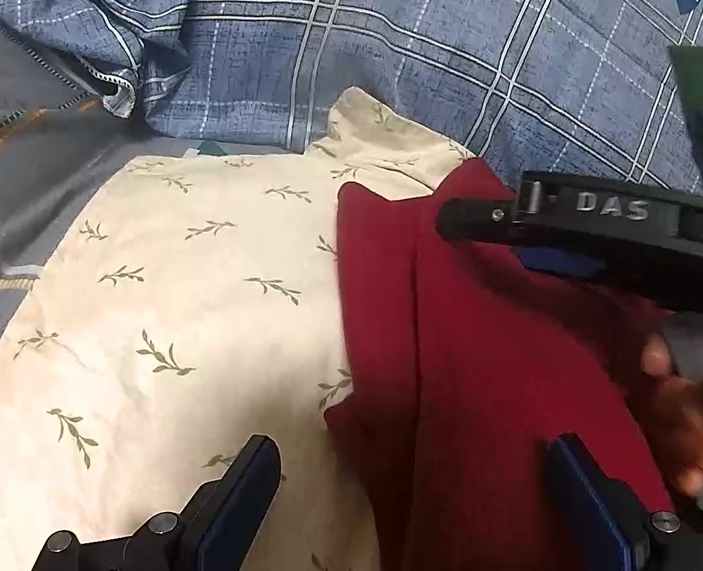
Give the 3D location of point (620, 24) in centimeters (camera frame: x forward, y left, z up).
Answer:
(26.6, -23.6, 25.7)

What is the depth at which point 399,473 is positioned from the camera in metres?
0.13

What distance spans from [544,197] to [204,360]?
138mm

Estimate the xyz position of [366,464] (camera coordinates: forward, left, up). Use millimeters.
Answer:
(137, -4, -63)

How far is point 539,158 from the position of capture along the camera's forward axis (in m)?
0.33

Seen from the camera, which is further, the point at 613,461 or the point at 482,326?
the point at 482,326

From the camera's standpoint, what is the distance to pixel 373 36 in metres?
0.29

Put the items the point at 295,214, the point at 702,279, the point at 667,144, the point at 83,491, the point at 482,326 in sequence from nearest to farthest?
1. the point at 702,279
2. the point at 83,491
3. the point at 482,326
4. the point at 295,214
5. the point at 667,144

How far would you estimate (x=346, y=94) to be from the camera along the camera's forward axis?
31.3 centimetres

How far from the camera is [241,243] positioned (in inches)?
8.31

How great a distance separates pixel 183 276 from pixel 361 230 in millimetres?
93

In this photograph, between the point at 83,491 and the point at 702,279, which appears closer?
the point at 702,279

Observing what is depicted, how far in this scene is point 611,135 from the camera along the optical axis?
1.027ft

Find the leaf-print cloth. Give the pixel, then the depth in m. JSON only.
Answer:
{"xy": [156, 341], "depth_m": 0.161}

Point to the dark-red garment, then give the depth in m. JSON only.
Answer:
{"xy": [494, 407], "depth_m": 0.128}

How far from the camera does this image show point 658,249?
8.6 centimetres

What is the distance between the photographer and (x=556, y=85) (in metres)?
0.30

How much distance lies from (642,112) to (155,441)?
450 mm

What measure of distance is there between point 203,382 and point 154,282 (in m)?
0.06
